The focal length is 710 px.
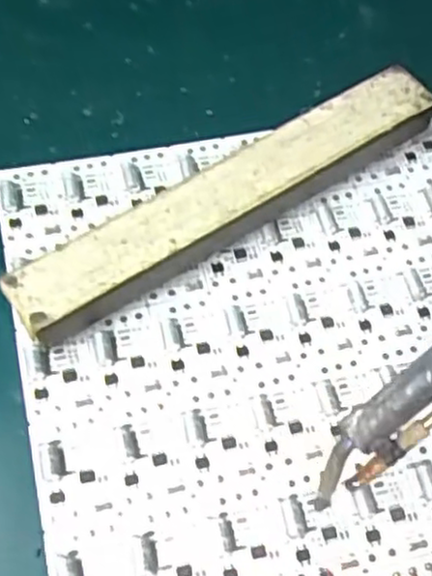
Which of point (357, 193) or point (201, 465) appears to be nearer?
point (201, 465)

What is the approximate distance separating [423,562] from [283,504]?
0.052 meters

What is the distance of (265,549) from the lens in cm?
23.5

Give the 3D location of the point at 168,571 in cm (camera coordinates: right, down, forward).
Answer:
(-1.6, 9.5, 23.0)

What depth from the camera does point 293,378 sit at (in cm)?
27.0

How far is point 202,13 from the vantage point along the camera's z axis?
1.256 feet

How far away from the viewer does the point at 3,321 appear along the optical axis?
0.283m

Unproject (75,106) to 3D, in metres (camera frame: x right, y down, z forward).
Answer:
(-0.065, -0.084, 0.344)

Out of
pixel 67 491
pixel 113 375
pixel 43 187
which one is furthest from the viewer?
pixel 43 187

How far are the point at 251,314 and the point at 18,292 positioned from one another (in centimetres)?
8.9

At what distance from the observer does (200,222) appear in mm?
280

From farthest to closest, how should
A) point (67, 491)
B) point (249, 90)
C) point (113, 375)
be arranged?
point (249, 90), point (113, 375), point (67, 491)

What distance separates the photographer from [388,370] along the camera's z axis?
0.271 metres

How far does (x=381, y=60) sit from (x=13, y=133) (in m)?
0.188

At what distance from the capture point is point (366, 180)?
1.060 ft

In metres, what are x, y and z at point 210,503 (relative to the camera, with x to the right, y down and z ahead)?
(-0.002, 0.076, 0.244)

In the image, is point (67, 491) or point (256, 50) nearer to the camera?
point (67, 491)

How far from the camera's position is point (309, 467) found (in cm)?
25.0

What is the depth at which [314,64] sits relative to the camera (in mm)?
358

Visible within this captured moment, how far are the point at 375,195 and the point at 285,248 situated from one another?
0.170ft

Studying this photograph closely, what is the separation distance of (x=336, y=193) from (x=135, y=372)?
0.123 metres

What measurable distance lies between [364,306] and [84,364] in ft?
0.372

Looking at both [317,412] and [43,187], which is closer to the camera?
[317,412]
